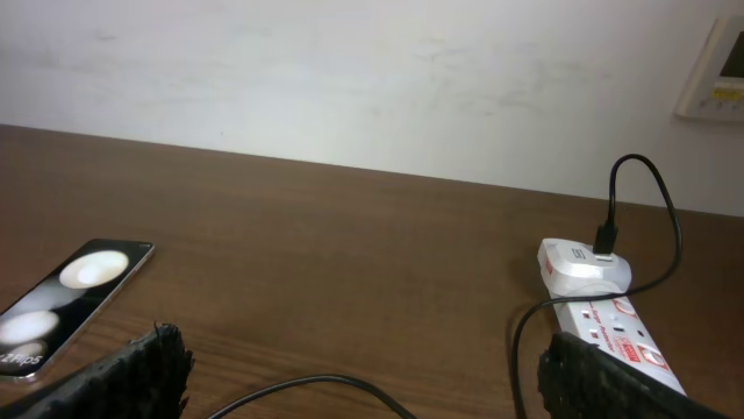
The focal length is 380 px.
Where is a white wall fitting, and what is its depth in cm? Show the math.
Position in the image: (714, 70)
Edges: (709, 35), (709, 120)
Span in pixels = 120 - 35 = 85 px
Actual span: about 10.8 cm
Depth = focal length * actual span / span in pixels = 380 * 10.8 / 85 = 48.3 cm
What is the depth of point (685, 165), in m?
0.551
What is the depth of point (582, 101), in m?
0.533
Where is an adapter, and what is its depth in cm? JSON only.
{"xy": [581, 267], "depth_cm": 33.3}
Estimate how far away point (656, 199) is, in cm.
58.5
